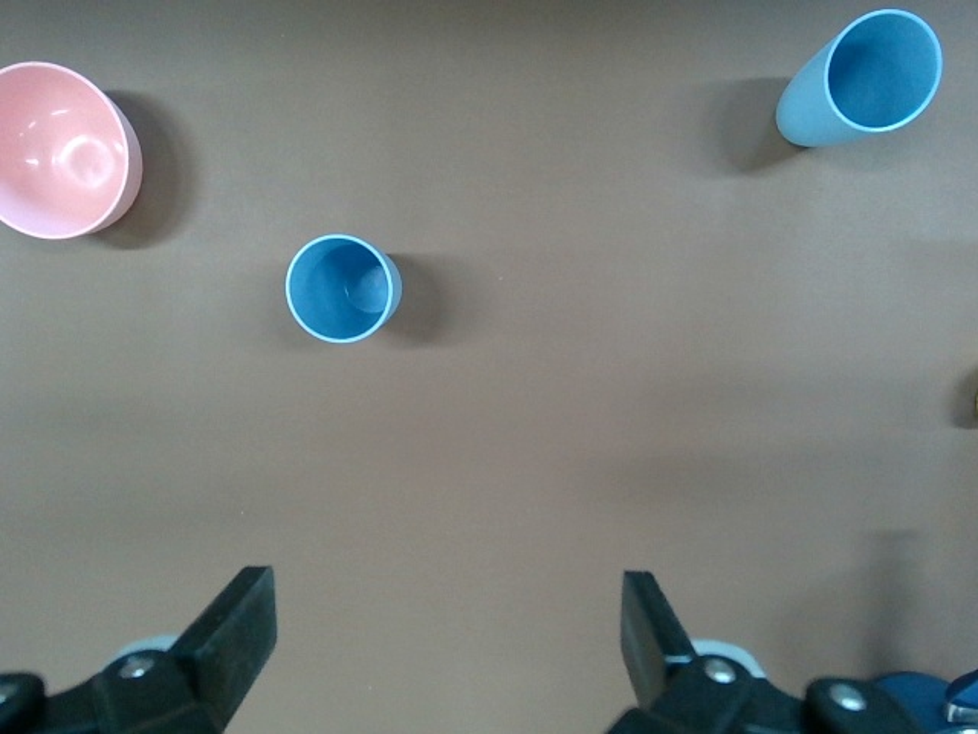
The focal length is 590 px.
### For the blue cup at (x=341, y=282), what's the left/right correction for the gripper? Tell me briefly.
Should be 4.7 inches left.

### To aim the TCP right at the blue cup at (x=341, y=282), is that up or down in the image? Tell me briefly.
Needs to go up.

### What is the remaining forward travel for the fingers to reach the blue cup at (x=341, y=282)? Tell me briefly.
Still 14.7 inches.

